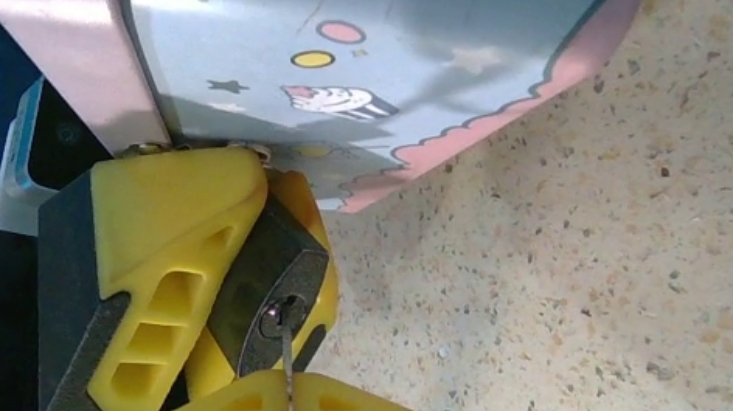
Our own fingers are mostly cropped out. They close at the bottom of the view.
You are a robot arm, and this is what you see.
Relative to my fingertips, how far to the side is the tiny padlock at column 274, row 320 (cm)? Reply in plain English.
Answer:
Around 0.4 cm left.
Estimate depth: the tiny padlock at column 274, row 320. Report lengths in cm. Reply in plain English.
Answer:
12.3 cm, roughly.
